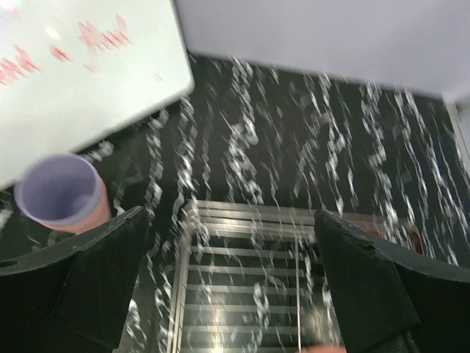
<question>In photo terms, if a rope tied to the salmon-pink cup at <99, 212> is pulled leftwards, does the salmon-pink cup at <99, 212> move toward the centre or away from the centre?
(A) toward the centre
(B) away from the centre</question>
<answer>B</answer>
<question>Sweeping left in the camera image, does the gripper travel away from or toward the salmon-pink cup at <99, 212>?
(A) away from
(B) toward</question>
<answer>B</answer>
